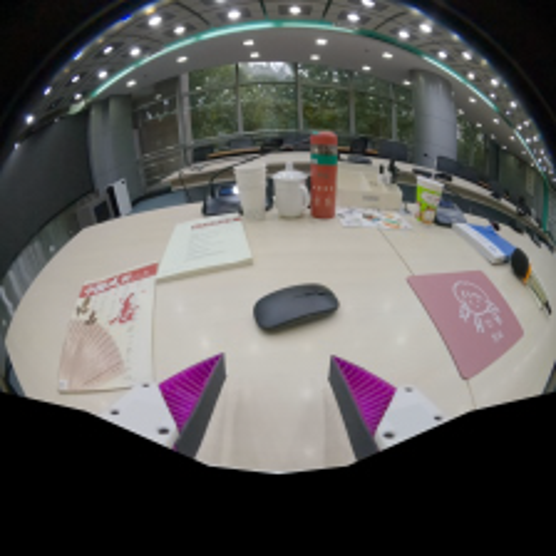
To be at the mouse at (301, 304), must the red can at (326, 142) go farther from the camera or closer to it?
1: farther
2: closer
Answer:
2
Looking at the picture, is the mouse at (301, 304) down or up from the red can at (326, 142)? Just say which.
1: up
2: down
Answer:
2
